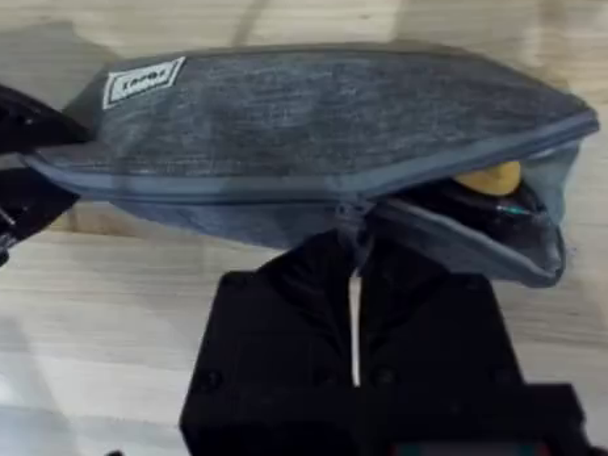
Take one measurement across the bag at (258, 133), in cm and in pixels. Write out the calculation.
Actual span ~ 22.3 cm
Edge pixels: (71, 105), (564, 179)
Apparent span = sqrt((564 - 71)**2 + (179 - 105)**2) = 499 px
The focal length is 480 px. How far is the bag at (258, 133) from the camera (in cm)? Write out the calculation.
Distance from the camera = focal length * actual span / apparent span = 480 * 22.3 / 499 = 21.5 cm
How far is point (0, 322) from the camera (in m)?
0.31
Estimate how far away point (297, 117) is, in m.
0.20
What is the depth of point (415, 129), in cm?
19.0
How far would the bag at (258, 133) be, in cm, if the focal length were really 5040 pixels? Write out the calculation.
Distance from the camera = focal length * actual span / apparent span = 5040 * 22.3 / 499 = 225.2 cm
